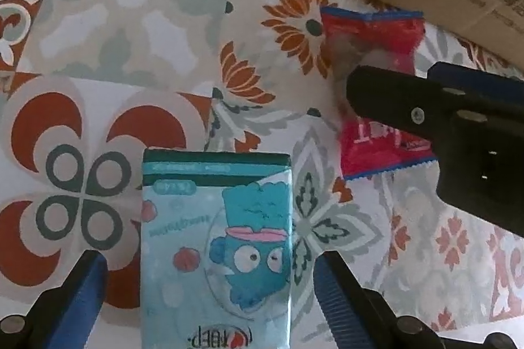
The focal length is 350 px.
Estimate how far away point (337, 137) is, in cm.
15.4
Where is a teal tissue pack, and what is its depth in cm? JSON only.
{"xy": [215, 211], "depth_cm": 11.3}
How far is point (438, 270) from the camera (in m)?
0.15
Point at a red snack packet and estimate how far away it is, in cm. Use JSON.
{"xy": [385, 41], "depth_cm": 13.8}
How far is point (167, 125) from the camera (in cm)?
14.5
